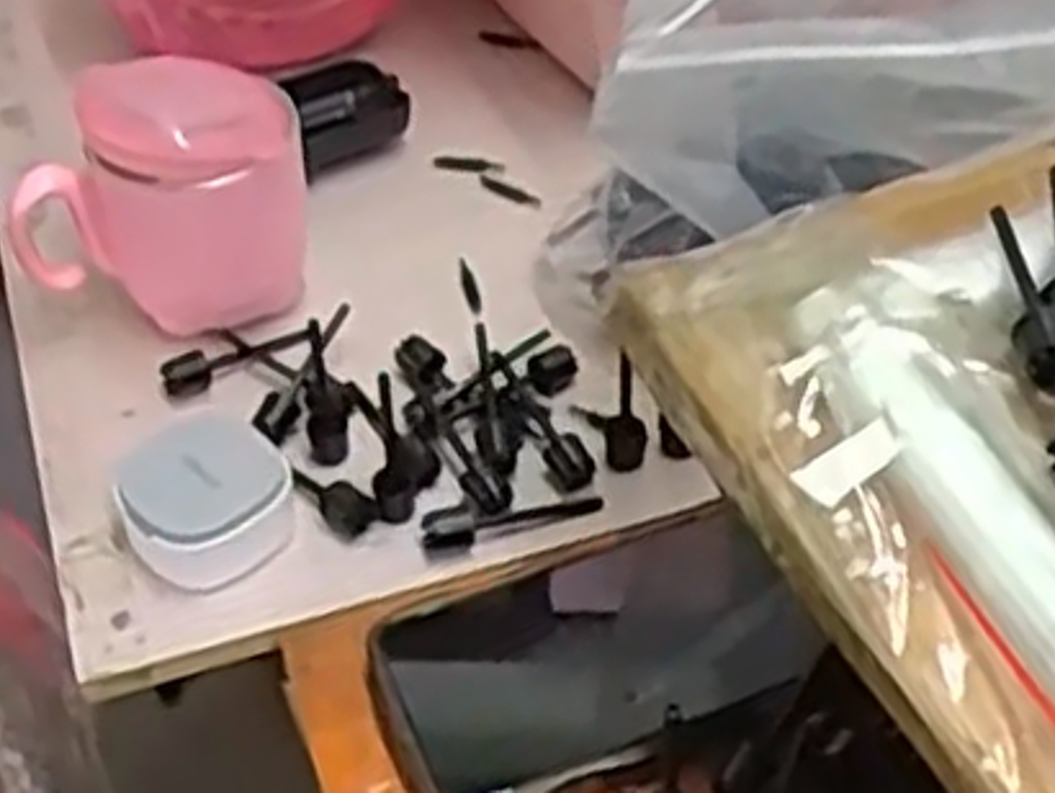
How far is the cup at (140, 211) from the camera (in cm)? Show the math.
Opposite edges: (8, 204), (306, 204)
Real size ~ 11.4 cm
Size in the image = 306 - 8 = 298 px
Focal length ~ 1620 px
Distance = focal length * real size / size in the image = 1620 * 11.4 / 298 = 62.0 cm
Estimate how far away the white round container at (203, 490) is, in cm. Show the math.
Opposite edges: (203, 409), (203, 593)
Real size ~ 6.2 cm
Size in the image = 593 - 409 = 184 px
Distance = focal length * real size / size in the image = 1620 * 6.2 / 184 = 54.6 cm
